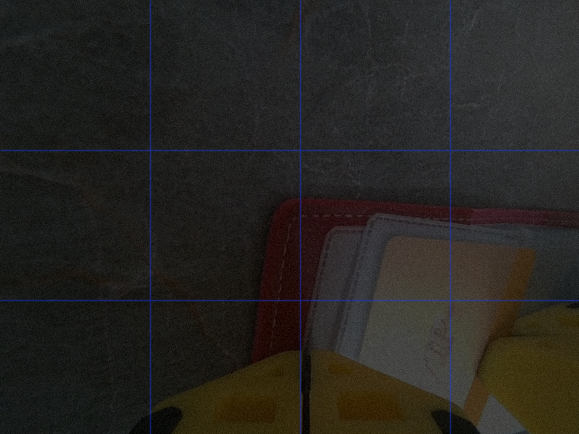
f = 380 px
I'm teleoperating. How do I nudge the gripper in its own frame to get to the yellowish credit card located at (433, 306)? right 3.5 centimeters / up 0.8 centimeters / forward 1.6 centimeters
